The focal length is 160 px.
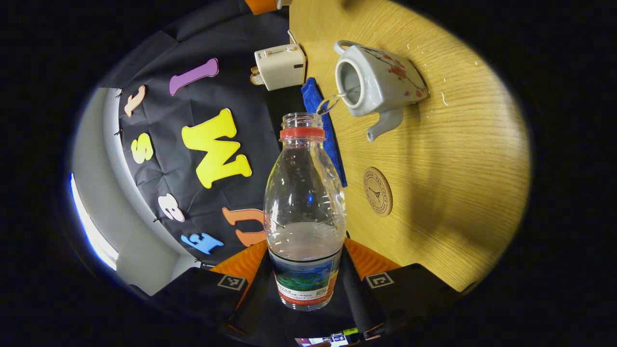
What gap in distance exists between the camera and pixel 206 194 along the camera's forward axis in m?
0.655

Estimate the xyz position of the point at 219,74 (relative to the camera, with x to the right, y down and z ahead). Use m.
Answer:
(-0.384, -0.496, 0.431)

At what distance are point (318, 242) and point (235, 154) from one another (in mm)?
612

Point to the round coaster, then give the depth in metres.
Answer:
(378, 191), 0.305 metres

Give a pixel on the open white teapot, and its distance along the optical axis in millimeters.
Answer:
(381, 86), 90 millimeters

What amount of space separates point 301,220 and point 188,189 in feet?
2.812

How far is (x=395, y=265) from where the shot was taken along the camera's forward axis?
2.87 inches

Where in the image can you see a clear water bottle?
(304, 202)

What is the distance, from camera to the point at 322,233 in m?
0.089

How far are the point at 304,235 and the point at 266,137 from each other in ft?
1.830

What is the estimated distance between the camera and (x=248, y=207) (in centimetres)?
67.2

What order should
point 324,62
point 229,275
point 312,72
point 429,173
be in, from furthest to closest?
point 312,72 > point 324,62 > point 429,173 > point 229,275

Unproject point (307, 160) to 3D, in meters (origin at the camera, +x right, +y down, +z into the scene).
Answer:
(0.000, -0.010, 0.094)

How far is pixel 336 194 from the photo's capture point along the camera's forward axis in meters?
0.098

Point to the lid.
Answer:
[282, 2]

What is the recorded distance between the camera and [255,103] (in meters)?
0.534

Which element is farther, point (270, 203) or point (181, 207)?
point (181, 207)

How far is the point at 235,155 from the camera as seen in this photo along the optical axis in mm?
593

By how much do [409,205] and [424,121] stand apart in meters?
0.153

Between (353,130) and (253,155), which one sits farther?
(253,155)

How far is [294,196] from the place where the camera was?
0.291ft
